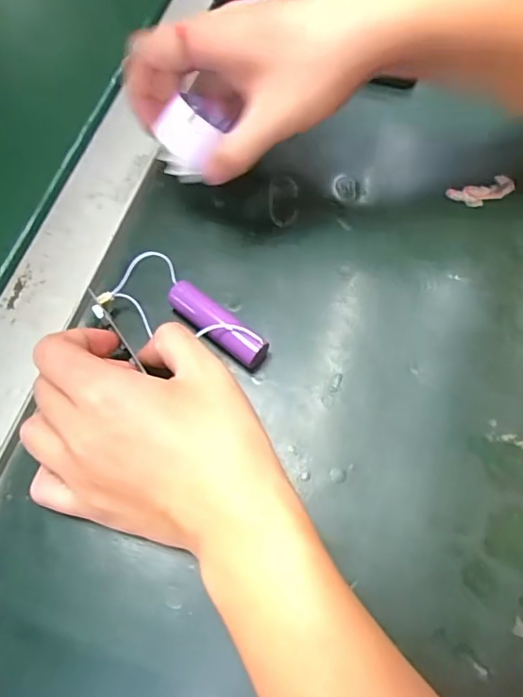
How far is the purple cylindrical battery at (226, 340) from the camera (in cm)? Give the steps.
Edges: (171, 287), (263, 360)
True size ≈ 6.8 cm
Apparent size = √((263 − 171)² + (360 − 287)²) = 117 px
Focal length ≈ 540 px
Distance = focal length × true size / apparent size = 540 × 6.8 / 117 = 31.4 cm
